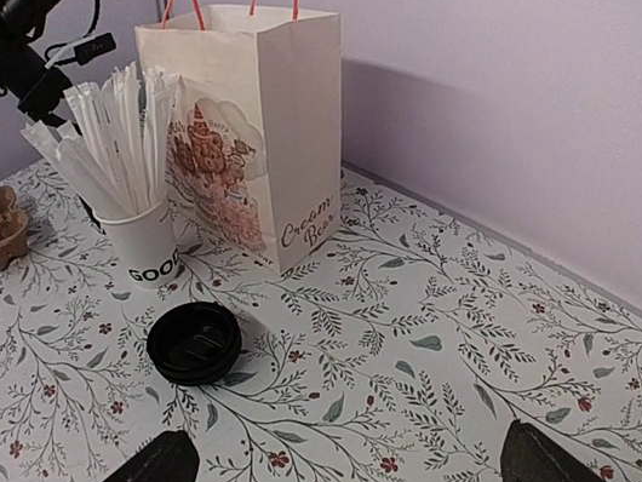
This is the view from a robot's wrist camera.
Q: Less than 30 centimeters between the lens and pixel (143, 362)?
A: No.
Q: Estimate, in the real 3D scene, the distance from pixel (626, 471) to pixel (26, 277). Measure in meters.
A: 0.733 meters.
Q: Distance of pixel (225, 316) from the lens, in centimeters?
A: 38.3 centimeters.
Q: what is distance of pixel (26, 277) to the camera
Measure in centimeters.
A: 47.2 centimeters.
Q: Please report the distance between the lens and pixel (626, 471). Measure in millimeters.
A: 260 millimeters.
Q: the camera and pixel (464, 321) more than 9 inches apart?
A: Yes.
